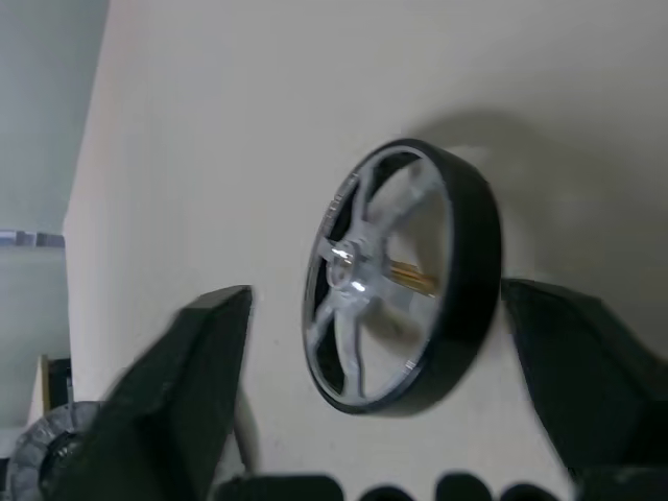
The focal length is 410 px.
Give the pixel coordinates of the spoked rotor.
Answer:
(402, 277)

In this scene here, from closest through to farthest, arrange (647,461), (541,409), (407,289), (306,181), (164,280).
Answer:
1. (647,461)
2. (541,409)
3. (407,289)
4. (306,181)
5. (164,280)

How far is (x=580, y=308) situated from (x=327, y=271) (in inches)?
3.28

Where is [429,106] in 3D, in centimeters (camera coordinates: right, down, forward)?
(3.6, -5.3, 14.8)

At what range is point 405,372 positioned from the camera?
0.09 meters

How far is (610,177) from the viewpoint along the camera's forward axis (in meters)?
0.10

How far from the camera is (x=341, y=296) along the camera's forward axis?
13.3 centimetres

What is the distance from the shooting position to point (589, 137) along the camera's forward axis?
0.354 feet

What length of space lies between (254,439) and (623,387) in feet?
0.68

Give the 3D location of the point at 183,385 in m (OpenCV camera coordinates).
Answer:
(-0.023, 0.021, 0.063)

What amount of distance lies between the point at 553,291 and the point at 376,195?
63 mm

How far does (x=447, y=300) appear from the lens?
0.09 meters

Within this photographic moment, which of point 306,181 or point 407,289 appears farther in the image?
point 306,181

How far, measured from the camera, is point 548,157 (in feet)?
0.38

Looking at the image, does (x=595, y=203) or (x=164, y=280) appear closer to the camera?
(x=595, y=203)

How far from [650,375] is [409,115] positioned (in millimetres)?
118

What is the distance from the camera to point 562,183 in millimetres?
112

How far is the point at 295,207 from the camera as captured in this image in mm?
210
